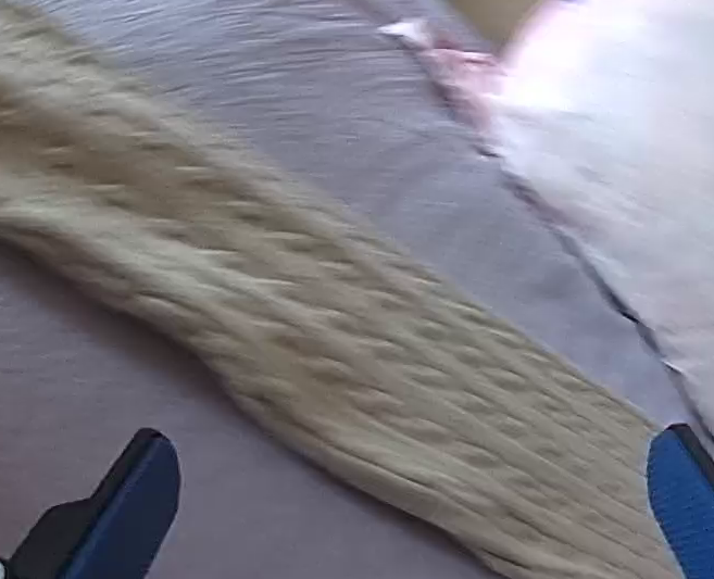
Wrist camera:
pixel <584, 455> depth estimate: 26.8 centimetres.
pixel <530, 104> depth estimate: 36.5 centimetres.
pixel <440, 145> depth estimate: 34.1 centimetres.
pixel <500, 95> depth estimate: 37.9 centimetres.
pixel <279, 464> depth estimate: 18.0 centimetres.
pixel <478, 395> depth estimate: 24.5 centimetres.
